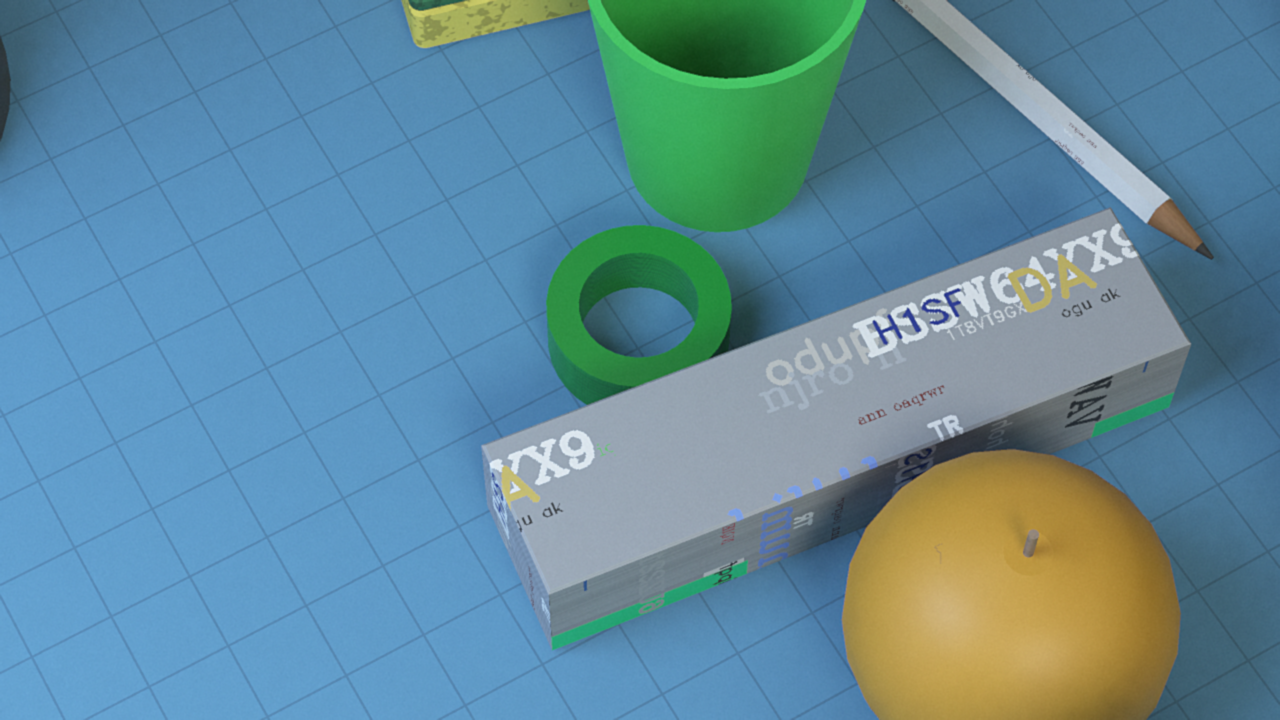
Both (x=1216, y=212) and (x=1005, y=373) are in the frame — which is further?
(x=1216, y=212)

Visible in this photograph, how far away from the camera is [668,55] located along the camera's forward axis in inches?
32.33

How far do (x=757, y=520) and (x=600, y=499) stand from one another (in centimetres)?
4.0

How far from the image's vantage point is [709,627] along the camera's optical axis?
2.495ft

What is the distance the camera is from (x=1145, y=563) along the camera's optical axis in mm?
698

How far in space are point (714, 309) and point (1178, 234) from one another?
0.433 feet

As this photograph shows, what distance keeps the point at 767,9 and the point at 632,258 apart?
0.079 m

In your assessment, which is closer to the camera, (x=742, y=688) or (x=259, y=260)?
(x=742, y=688)

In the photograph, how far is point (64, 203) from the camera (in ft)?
2.692

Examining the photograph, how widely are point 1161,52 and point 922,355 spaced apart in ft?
0.481

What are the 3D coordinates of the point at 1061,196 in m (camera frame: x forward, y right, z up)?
(0.822, 0.118, 0.046)

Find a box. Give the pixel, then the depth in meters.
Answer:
(828, 424), 0.747 meters

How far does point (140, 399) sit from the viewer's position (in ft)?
2.596

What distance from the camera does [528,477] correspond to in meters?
0.739

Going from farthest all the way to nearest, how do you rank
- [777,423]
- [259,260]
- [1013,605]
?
1. [259,260]
2. [777,423]
3. [1013,605]

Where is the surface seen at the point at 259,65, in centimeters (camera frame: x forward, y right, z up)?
(84.2, -10.9, 8.4)

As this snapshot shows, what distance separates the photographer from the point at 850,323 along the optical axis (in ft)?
2.495

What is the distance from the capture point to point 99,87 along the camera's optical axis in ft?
2.751
